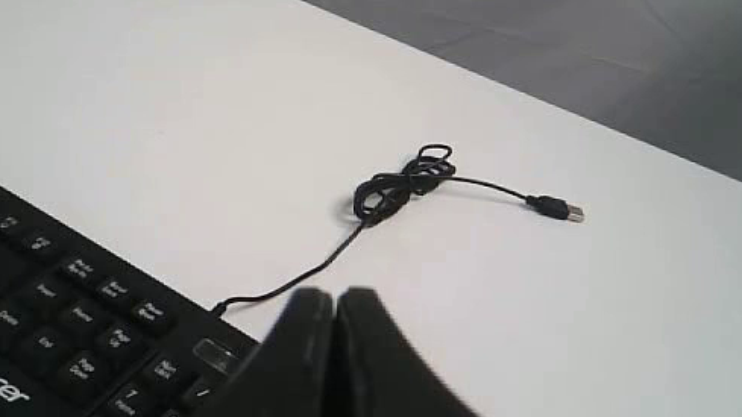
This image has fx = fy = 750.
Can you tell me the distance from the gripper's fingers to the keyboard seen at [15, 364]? Around 201 millimeters to the keyboard seen at [15, 364].
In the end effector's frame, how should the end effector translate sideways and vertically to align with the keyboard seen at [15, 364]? Shift 114 millimeters left and 92 millimeters down.
